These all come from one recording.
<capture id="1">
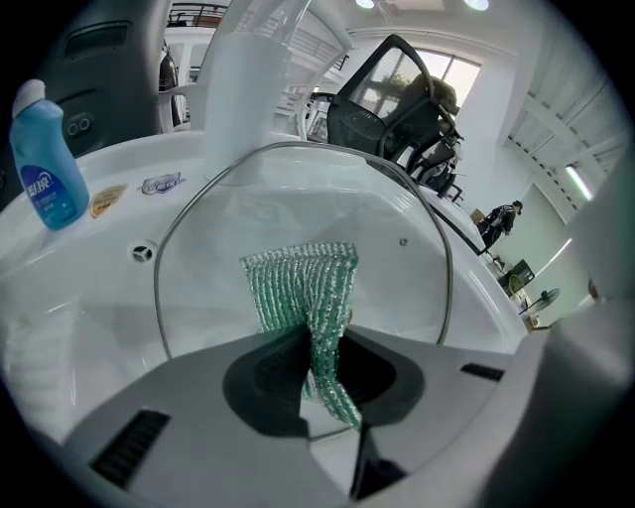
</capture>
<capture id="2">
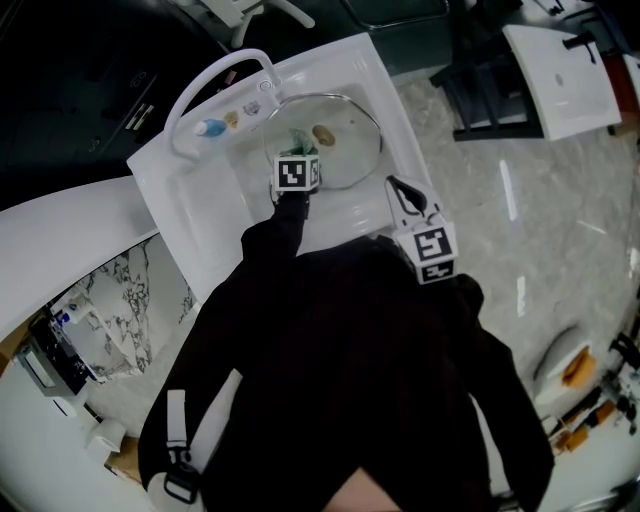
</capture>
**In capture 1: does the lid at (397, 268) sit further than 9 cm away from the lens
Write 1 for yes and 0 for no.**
1

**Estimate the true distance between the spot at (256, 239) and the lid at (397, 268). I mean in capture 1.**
Roughly 20.1 cm

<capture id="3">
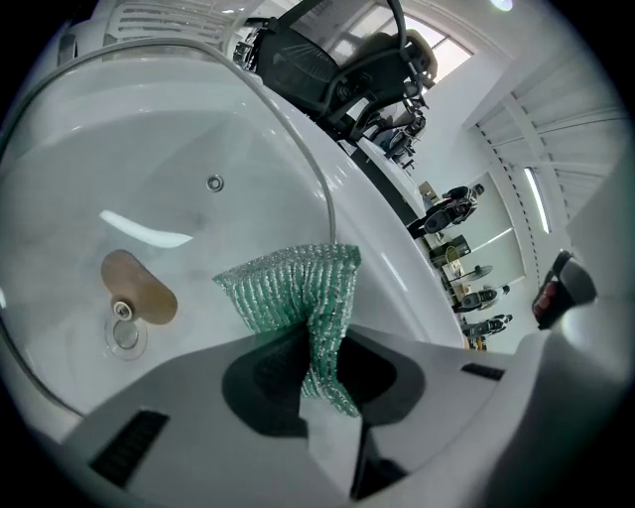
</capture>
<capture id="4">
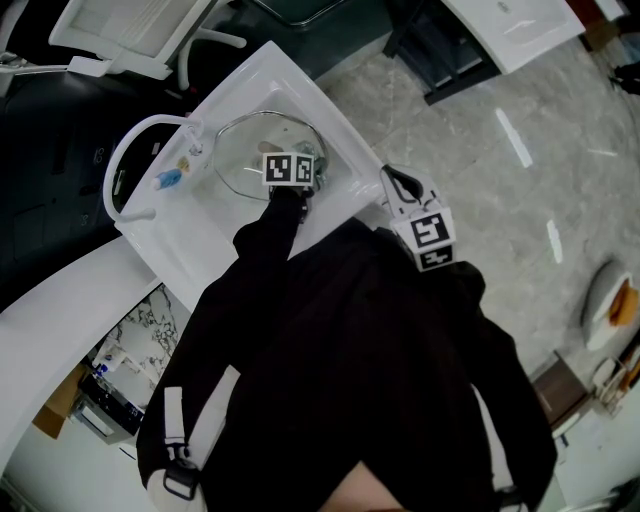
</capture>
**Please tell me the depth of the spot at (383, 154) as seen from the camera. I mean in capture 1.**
Roughly 79.9 cm

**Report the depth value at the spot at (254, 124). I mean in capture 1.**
Roughly 8.5 cm

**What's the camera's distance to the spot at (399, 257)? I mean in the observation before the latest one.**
Roughly 12.3 cm

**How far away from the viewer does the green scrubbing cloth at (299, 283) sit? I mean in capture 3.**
Roughly 9.5 cm

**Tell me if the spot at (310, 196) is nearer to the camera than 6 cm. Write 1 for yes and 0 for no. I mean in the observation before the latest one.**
0

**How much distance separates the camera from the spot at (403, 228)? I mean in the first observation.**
Roughly 20.0 cm

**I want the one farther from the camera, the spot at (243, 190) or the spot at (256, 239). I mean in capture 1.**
The spot at (256, 239)

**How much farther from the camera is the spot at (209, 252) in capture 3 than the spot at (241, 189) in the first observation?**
4.9 cm

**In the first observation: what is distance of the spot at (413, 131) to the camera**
Roughly 75.4 cm

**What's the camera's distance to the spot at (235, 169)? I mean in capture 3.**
Roughly 12.0 cm

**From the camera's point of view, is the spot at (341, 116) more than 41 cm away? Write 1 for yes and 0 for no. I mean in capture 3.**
1

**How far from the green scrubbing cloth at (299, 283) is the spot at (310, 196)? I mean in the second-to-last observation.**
Roughly 6.2 cm

